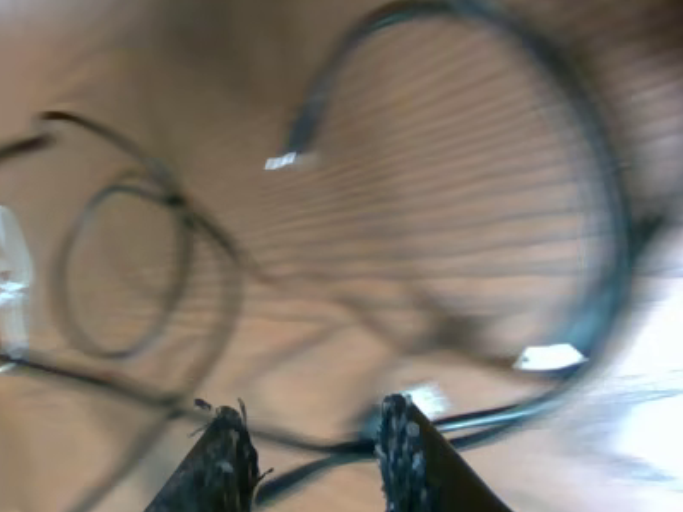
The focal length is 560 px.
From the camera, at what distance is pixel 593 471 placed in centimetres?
18.9

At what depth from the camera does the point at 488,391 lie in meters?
0.208

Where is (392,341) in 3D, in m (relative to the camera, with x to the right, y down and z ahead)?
(0.021, 0.035, 0.235)

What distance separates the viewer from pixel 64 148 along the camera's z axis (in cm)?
42.3

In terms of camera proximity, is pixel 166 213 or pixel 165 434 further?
pixel 165 434

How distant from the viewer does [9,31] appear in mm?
446

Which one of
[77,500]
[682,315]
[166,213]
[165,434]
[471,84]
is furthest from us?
[77,500]

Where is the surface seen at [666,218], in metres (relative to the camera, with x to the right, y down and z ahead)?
(0.086, -0.010, 0.154)

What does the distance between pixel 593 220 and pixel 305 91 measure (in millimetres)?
124

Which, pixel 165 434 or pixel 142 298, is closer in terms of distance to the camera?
pixel 142 298

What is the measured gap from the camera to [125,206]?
1.227 ft

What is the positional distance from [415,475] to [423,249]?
0.485 ft

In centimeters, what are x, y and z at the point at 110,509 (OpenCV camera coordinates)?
(-24.8, 27.1, 57.9)

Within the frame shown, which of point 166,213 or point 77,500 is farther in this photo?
point 77,500

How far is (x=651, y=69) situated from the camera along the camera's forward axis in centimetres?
14.7

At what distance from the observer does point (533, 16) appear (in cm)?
16.2

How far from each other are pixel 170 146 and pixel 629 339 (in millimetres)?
250

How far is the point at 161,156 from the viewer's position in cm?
32.4

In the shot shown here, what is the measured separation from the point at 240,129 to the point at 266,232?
5.2cm

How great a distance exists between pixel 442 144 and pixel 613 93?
0.056m

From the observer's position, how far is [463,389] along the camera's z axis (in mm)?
216

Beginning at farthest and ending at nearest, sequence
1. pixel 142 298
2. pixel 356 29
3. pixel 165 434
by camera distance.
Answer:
1. pixel 165 434
2. pixel 142 298
3. pixel 356 29
